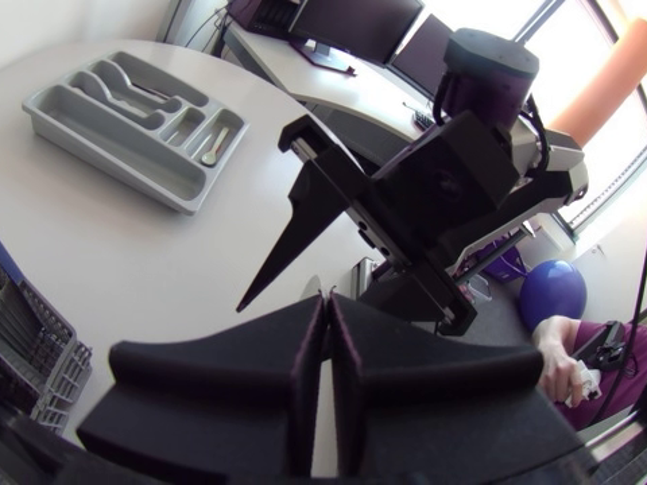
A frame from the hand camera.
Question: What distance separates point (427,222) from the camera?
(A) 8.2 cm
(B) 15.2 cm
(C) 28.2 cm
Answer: B

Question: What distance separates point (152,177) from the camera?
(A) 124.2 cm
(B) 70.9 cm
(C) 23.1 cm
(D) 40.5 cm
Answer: D

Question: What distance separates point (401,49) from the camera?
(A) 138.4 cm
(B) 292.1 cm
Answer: A

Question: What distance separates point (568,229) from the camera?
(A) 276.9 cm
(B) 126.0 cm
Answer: A

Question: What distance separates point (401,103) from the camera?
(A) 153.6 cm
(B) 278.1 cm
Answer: A

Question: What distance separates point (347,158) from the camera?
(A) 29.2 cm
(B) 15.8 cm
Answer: B

